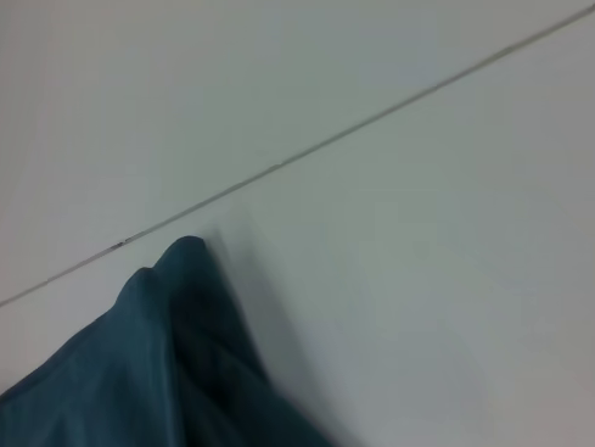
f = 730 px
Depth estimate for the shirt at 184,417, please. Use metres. 0.330 metres.
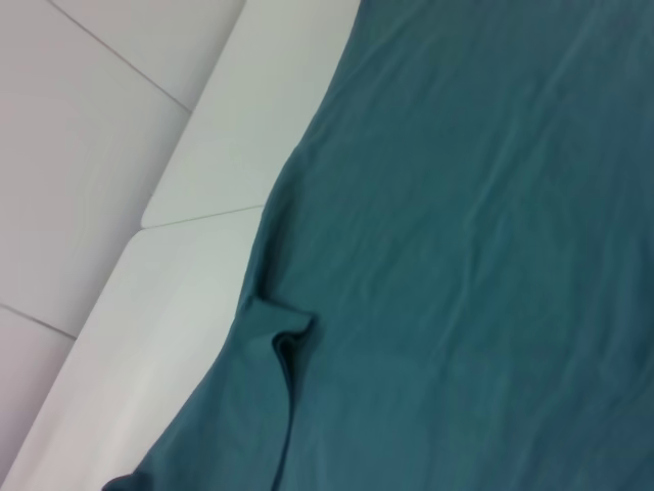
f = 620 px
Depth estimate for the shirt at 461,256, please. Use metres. 0.419 metres.
